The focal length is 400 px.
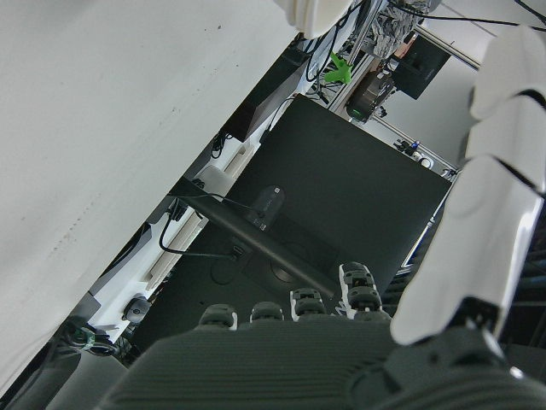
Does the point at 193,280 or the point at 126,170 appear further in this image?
the point at 193,280

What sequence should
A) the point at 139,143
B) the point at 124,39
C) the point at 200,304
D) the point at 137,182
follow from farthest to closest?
the point at 200,304 → the point at 137,182 → the point at 139,143 → the point at 124,39

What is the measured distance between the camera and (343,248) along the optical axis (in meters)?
0.66

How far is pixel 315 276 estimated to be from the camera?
1.921ft

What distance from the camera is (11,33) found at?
183 millimetres

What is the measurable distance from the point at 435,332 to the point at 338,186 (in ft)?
2.00

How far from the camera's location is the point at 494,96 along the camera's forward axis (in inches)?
3.66

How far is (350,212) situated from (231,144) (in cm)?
33.2

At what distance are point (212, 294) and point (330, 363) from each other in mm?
601

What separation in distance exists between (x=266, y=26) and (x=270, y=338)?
0.42 meters

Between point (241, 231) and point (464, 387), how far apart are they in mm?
528

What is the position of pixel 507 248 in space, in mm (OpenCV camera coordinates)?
(46, 8, 78)

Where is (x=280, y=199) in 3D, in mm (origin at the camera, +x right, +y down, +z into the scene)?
(10, -15, 680)

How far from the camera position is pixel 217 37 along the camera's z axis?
1.185 feet

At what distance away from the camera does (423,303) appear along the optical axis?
84mm

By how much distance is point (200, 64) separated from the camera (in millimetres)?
362

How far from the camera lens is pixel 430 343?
0.08m

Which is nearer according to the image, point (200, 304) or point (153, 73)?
point (153, 73)

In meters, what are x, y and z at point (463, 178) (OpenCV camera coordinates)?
(0.042, -0.007, 0.087)

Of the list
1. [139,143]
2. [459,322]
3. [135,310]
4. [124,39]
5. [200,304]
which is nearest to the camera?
[459,322]

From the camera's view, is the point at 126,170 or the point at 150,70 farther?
the point at 126,170

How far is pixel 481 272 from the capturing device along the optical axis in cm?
7.8

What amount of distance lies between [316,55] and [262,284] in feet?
1.58
